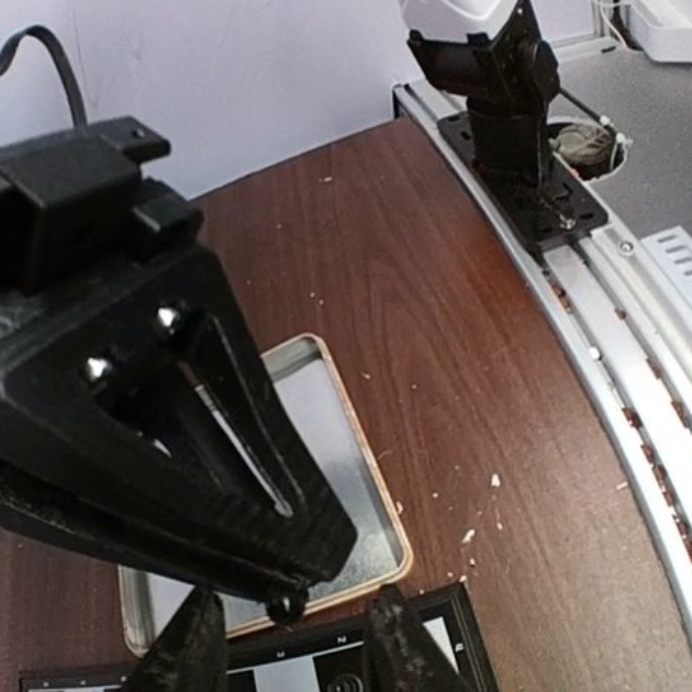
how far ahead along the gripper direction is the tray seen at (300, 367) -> 9.5 inches
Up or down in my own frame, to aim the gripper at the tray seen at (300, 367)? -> down
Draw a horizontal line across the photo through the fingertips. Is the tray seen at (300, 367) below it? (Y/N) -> N
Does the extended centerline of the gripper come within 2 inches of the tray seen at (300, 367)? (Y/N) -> N
